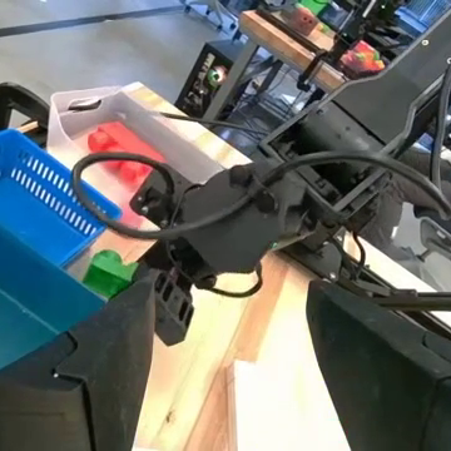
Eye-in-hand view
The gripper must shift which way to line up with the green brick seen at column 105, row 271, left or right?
Left, I think.
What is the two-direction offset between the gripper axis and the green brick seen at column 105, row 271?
Shift 4.1 in to the left and 4.7 in down.
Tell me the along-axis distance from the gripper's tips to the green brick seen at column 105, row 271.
I'd say 10.3 in.
